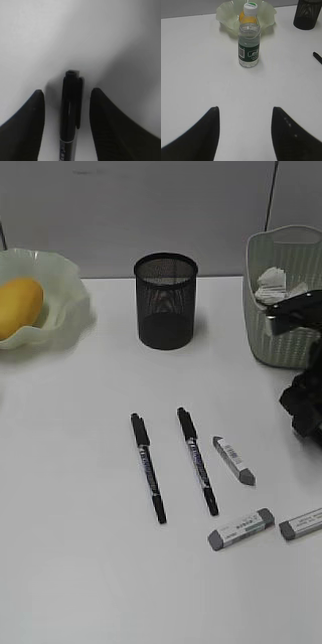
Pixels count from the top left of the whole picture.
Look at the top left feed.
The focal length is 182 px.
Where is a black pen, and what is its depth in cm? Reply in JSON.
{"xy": [70, 112], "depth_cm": 12.0}
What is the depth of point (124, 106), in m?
0.126
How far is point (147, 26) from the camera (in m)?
0.111
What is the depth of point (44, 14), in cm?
11.3
